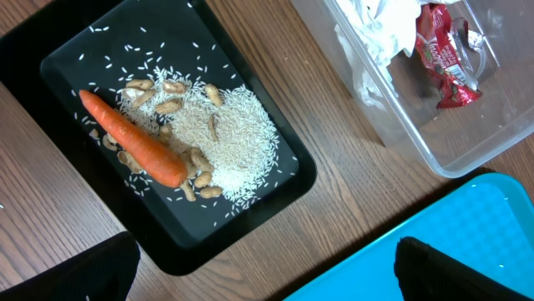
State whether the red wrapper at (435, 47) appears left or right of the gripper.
right
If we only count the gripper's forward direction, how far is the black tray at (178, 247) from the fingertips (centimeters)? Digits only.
15.6
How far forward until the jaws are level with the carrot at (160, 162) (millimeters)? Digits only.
160
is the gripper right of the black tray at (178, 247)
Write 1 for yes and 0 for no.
1
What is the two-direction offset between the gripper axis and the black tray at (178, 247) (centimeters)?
10.1 to the left; 16.0 down
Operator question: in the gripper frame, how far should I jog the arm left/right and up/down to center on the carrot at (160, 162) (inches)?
4.1 to the left; 2.1 down
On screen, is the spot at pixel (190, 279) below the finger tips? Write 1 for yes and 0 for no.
1
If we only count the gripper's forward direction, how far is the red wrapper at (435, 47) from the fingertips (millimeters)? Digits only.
200
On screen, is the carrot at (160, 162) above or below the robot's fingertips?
above
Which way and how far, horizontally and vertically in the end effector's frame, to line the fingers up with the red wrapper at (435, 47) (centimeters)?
15.7 to the right; 4.9 up
